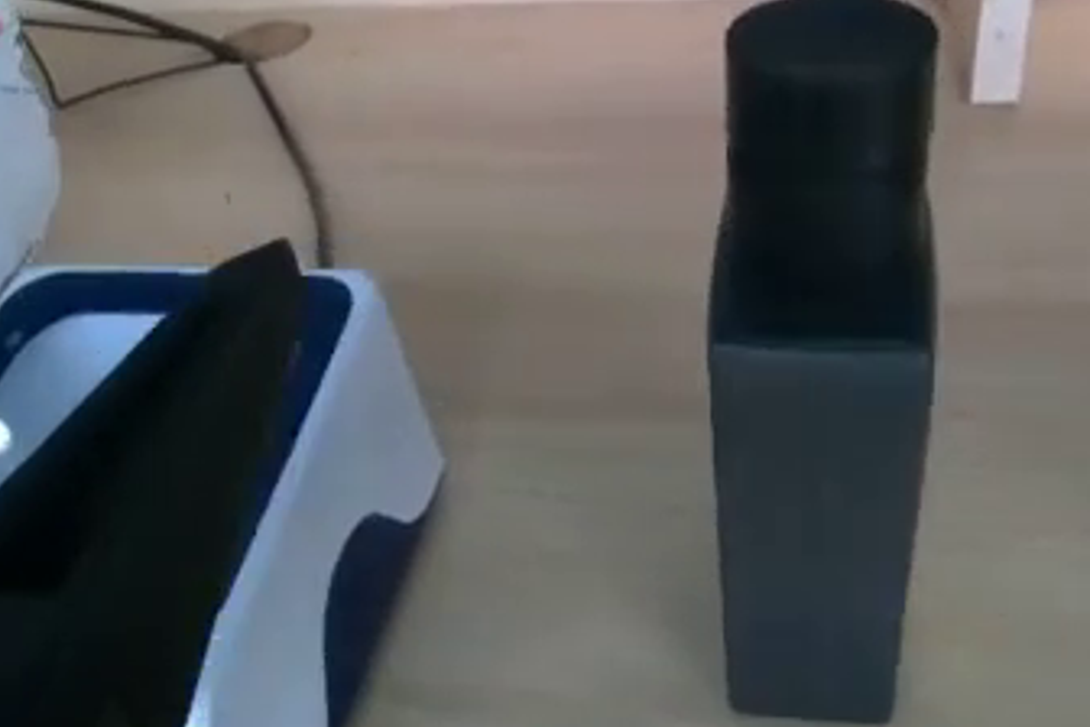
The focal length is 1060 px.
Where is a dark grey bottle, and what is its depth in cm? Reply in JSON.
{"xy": [825, 413], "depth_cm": 15.6}
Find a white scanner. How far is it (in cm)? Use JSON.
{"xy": [313, 550], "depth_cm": 19.5}
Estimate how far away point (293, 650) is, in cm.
18.8
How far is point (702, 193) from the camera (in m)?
0.35
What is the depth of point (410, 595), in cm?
24.6
